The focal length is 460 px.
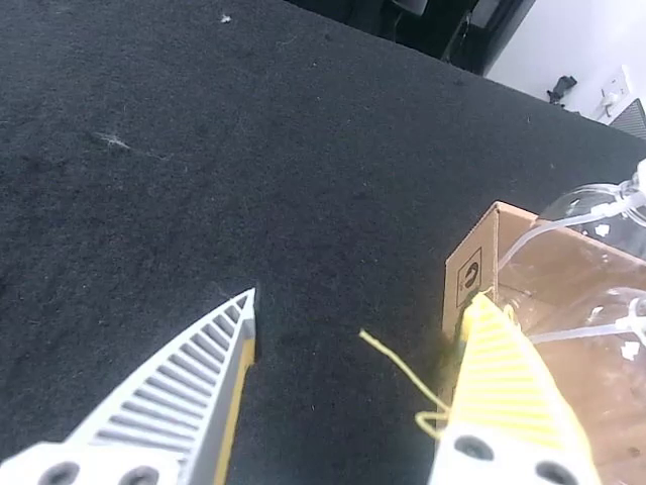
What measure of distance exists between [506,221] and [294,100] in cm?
15.8

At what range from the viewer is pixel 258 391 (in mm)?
188

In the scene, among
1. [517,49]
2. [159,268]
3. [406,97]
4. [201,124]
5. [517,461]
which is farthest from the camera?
[517,49]

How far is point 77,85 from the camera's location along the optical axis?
0.255m

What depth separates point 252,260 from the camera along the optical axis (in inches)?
8.72

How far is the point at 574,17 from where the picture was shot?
139.4cm

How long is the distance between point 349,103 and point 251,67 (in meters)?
0.069

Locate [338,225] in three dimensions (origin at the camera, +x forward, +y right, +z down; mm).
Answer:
(246, 15, -6)

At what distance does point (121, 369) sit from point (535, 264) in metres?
0.173

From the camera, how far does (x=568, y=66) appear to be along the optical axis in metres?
1.463

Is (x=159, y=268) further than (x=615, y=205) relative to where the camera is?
Yes

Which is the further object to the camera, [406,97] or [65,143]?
[406,97]

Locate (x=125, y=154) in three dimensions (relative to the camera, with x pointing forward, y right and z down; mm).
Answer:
(237, -95, -42)

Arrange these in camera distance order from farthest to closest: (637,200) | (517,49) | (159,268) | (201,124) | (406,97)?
(517,49) > (406,97) > (201,124) > (159,268) > (637,200)

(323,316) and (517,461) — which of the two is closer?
(517,461)

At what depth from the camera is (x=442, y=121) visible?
0.324 m

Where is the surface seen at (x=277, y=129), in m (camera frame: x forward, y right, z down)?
(0.277, -0.021, -0.064)

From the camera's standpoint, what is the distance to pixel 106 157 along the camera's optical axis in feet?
0.765

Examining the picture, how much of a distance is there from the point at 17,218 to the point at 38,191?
0.017m

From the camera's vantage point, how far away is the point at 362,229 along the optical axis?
0.818 ft

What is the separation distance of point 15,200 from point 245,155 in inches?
4.45

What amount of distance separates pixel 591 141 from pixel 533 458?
35.4cm

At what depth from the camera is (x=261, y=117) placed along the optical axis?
28.0 centimetres
